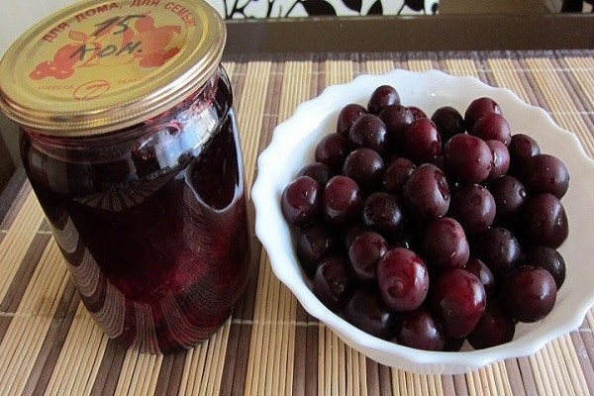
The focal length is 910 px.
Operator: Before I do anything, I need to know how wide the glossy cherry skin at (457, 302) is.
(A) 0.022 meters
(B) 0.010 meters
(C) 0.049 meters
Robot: A
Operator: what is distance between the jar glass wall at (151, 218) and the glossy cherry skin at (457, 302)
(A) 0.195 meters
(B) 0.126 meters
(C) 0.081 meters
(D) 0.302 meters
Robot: B
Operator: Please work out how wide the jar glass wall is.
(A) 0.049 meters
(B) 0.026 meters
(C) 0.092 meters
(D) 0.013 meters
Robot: C
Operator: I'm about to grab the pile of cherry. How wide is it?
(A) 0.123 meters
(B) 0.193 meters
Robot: A
